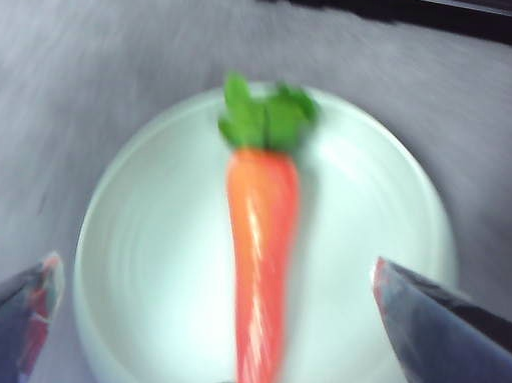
Question: With pixel columns counted from the left edge, is the centre column minus the plate at pixel (155,266)'s column negative or positive?
Answer: positive

Question: Would panning the wrist camera slightly left bring the plate at pixel (155,266) nearer the image centre?
Answer: yes

